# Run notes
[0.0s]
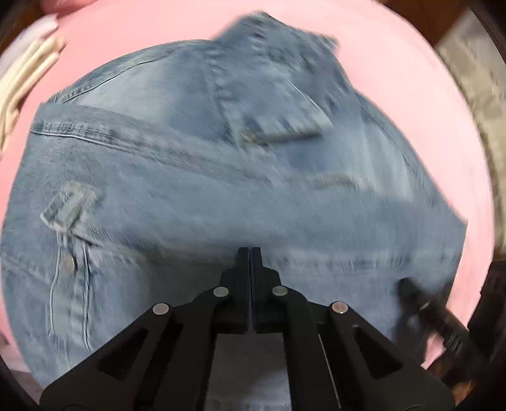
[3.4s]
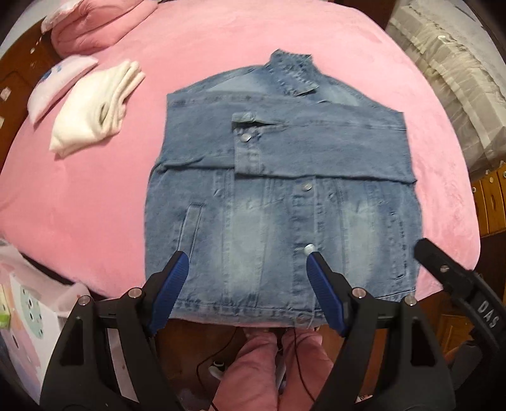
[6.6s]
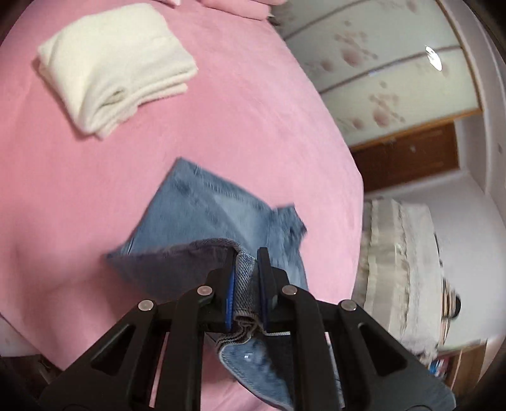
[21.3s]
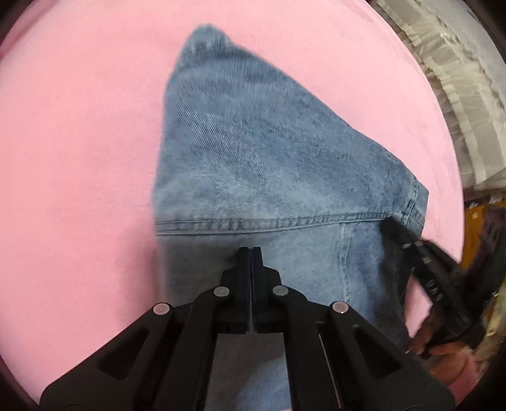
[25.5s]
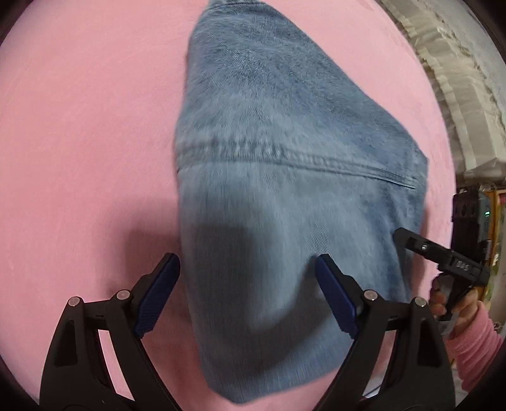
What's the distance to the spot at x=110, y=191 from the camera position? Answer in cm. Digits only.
12.8

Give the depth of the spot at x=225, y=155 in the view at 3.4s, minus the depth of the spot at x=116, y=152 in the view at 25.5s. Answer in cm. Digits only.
26.3

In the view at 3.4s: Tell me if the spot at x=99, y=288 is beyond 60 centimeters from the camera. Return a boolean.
False

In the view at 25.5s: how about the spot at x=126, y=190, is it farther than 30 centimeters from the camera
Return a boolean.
False

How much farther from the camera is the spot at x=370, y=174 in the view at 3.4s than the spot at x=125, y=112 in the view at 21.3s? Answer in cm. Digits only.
21.7

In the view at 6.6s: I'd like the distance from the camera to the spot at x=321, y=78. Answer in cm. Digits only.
190.5

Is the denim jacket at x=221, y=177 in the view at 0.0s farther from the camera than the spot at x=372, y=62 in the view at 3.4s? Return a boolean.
False

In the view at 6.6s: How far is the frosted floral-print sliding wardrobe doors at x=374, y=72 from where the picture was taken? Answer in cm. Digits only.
154.8

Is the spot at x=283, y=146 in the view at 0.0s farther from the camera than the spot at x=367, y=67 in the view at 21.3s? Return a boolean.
False

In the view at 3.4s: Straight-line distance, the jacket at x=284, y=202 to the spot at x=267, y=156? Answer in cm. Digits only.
10.4

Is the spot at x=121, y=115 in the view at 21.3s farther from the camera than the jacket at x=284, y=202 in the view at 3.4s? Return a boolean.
False

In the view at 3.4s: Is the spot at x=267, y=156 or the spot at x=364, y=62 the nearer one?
spot at x=267, y=156

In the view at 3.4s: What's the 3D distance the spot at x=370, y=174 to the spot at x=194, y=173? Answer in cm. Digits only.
38.6

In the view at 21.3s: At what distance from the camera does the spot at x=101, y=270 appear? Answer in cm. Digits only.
13.6

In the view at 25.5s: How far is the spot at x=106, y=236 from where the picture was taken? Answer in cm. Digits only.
12.3

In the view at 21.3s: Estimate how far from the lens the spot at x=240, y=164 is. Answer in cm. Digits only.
15.6

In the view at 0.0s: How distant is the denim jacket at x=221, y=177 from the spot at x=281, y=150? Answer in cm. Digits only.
5.6

